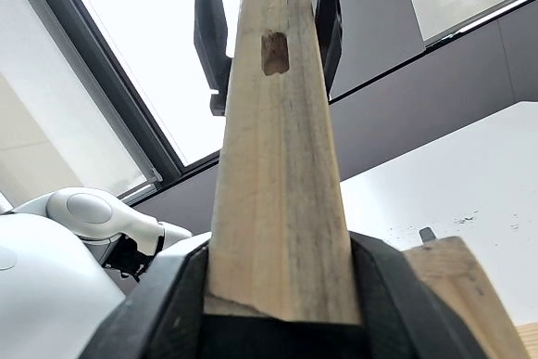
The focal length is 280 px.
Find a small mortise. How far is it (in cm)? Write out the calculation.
Pixel: (274, 51)
Edges: (261, 53), (288, 53)
Apparent size = 288 - 261 = 27 px
Physical size ≈ 1.2 cm
Depth = focal length · physical size / apparent size = 280 · 1.2 / 27 = 12.4 cm
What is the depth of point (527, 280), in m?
0.316
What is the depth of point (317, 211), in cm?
9.0
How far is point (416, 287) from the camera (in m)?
0.067
